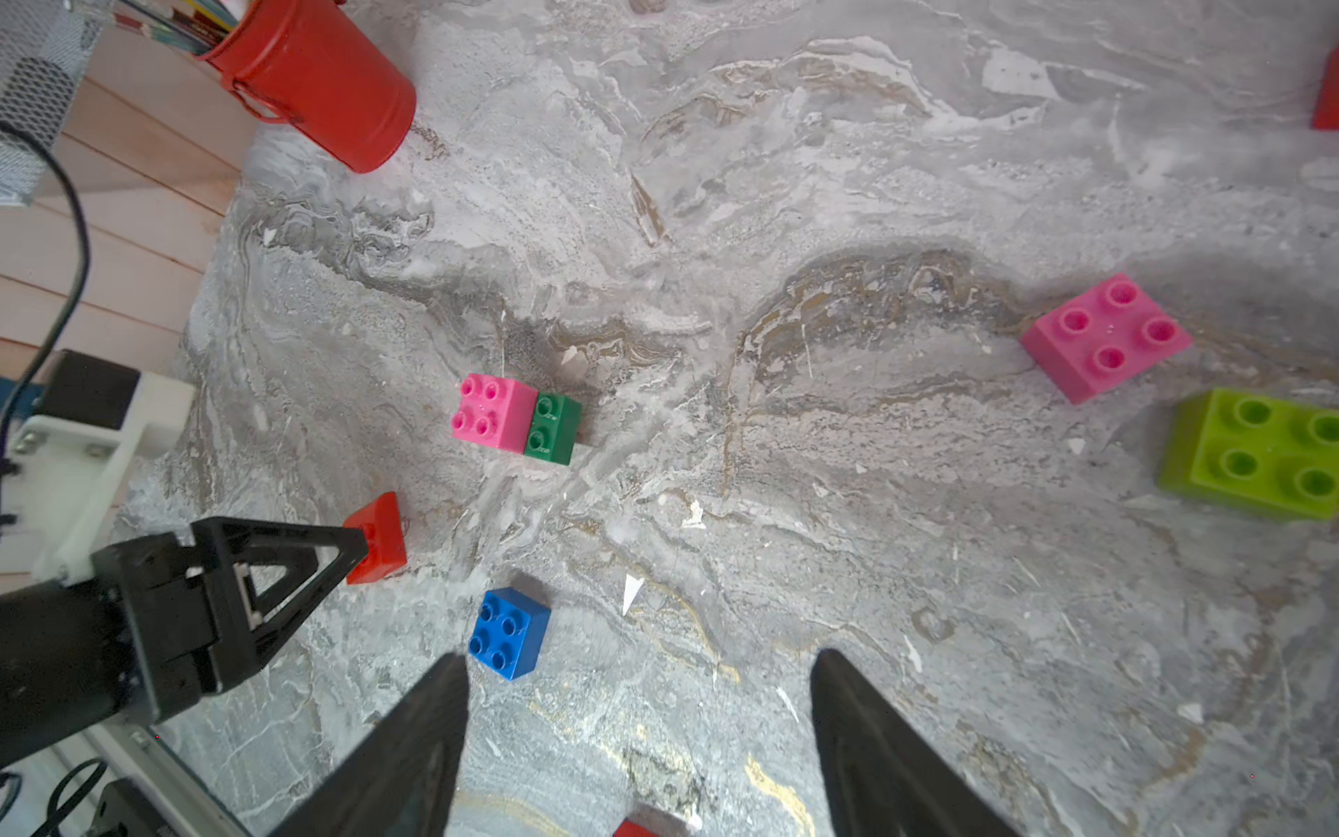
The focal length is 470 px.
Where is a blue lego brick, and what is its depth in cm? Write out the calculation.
Pixel: (509, 629)
Endpoints: (476, 623), (541, 643)
Size in pixels = sqrt((541 - 476)**2 + (643 - 623)**2) = 68 px
Physical size ~ 3.6 cm
Distance = focal length * physical size / size in pixels = 470 * 3.6 / 68 = 24.9 cm
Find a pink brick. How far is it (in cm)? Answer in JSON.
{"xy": [1109, 333], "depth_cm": 17.2}
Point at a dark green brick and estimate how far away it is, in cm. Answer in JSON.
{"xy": [555, 420], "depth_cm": 23.9}
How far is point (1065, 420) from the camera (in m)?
0.187
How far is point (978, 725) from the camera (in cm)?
17.9
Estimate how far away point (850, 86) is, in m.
0.254
